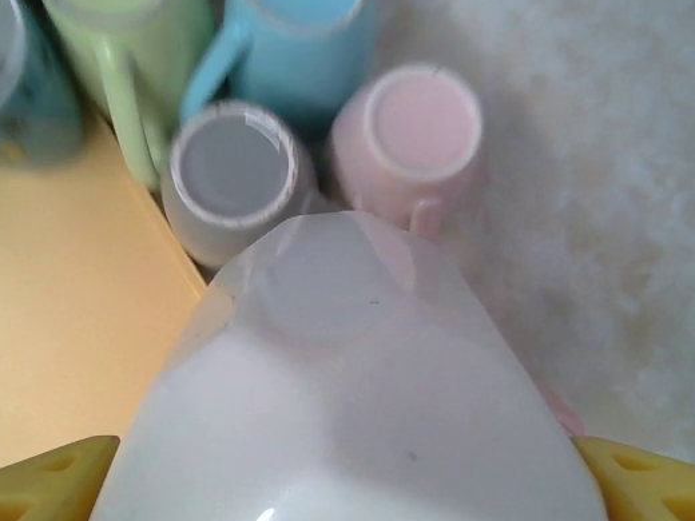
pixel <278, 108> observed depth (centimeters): 27.3
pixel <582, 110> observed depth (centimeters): 35.4
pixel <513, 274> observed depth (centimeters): 33.5
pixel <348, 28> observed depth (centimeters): 23.2
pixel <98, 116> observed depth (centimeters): 30.0
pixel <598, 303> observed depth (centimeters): 34.0
